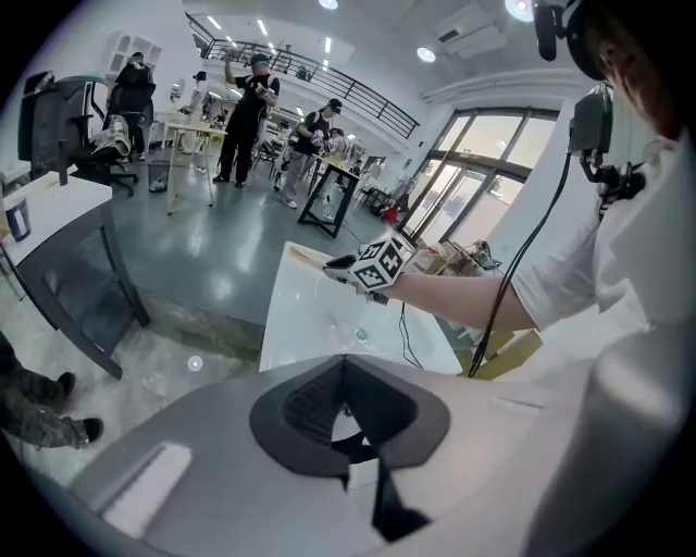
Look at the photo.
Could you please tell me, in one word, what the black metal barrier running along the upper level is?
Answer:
Railing
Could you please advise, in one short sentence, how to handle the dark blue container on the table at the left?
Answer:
Grip it gently around its sides and keep it upright in case there is something inside.
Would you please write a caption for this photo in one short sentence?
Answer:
People work at tables in a bright, open workshop, seen through a fisheye lens.
is the point at column 378, row 287 closer than 0.59 feet to the camera
Answer:
no
What's the distance from my viewpoint to the point at column 400, row 231 in feet? Spell it out.
Answer:
fourteen feet
Which of the two, the spot at column 360, row 334 or the point at column 420, row 250, is further from the camera?
Answer:
the point at column 420, row 250
Quick one: depth of the counter at column 305, row 316 in feet? Spell it out.
Answer:
one foot
